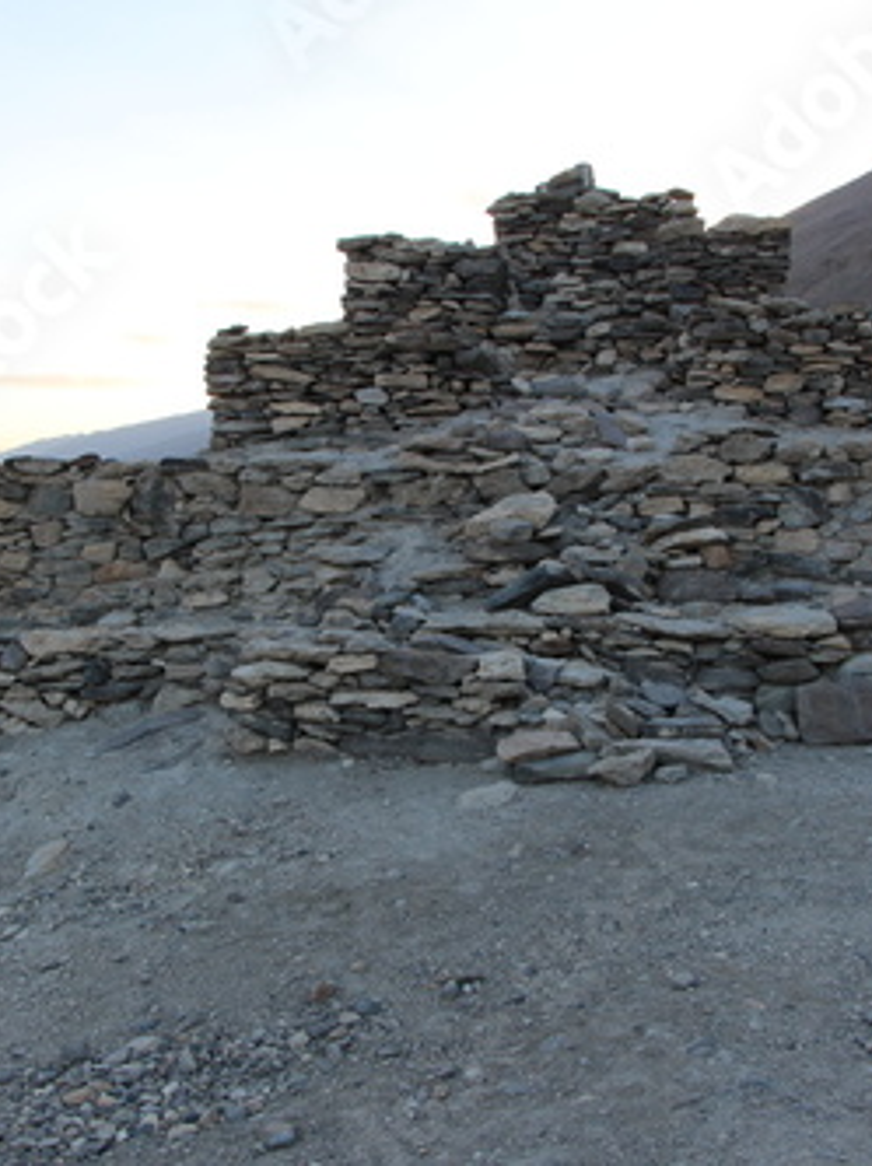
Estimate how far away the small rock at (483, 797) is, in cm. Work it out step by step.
Edges: (455, 804), (520, 789)
Actual span ≈ 37.1 cm
Apparent span = √((520 - 455)² + (804 - 789)²) = 67 px
Focal length ≈ 1100 px
Distance = focal length × actual span / apparent span = 1100 × 37.1 / 67 = 609.1 cm
